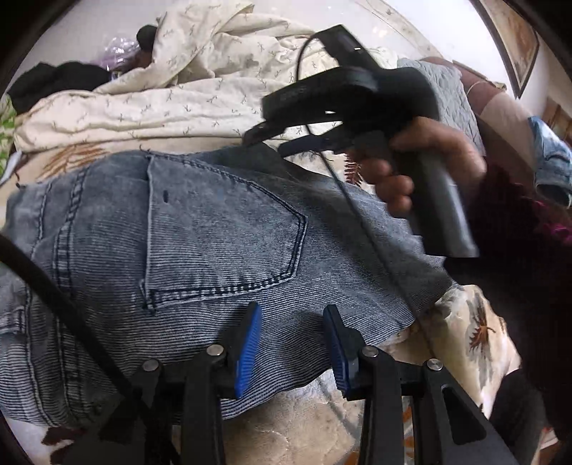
The z-distance from the camera to the spot at pixel <462, 231> is 11.0 centimetres.
Judging by eye, the spot at pixel <287, 402> is 10.8 centimetres from the camera.
Between the spot at pixel <332, 242> and the spot at pixel <251, 249>, the nearer to the camera turns out to be the spot at pixel <251, 249>.
Looking through the camera, the spot at pixel <445, 136> is about 9.8 centimetres away.
The camera is separated from the spot at pixel <213, 338> by 9.7 centimetres.
Measured from the camera, the spot at pixel <278, 382> is 9.4 centimetres away.
